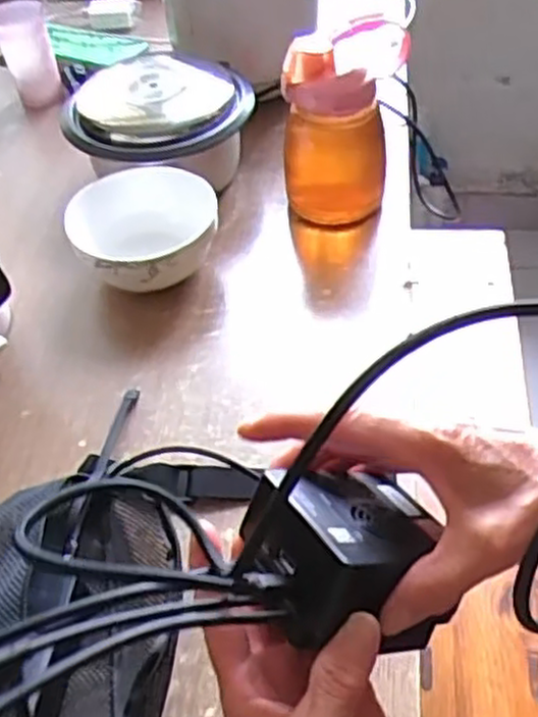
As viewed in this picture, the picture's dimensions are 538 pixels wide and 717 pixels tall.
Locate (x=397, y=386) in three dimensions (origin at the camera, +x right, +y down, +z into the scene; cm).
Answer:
(22.0, 4.8, 132.6)

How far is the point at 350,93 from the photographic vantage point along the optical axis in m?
0.80

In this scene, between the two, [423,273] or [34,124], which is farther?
[423,273]

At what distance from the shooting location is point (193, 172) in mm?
854

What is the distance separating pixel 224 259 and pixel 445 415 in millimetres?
617

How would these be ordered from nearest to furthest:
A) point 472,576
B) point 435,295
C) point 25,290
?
point 472,576 < point 25,290 < point 435,295

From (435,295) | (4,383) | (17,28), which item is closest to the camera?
(4,383)

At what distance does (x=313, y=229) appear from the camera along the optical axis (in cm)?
89.7

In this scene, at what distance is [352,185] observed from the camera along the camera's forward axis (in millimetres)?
907

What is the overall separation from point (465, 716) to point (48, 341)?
61.6 cm

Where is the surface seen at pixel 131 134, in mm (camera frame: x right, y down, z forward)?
(-146, -238, 856)

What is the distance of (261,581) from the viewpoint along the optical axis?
299mm

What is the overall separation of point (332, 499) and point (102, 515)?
0.36m

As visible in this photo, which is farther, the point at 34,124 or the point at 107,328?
the point at 34,124

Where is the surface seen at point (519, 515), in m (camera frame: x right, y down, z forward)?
(0.096, 0.060, 0.295)

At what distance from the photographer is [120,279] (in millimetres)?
797

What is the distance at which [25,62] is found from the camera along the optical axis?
1051 mm

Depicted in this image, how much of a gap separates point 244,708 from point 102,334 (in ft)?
1.78

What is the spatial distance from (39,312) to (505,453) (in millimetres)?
620

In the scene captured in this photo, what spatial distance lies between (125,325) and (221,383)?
0.446ft

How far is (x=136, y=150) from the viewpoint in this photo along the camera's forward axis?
2.804 feet

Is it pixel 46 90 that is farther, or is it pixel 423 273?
pixel 423 273

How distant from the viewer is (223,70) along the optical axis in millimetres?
929
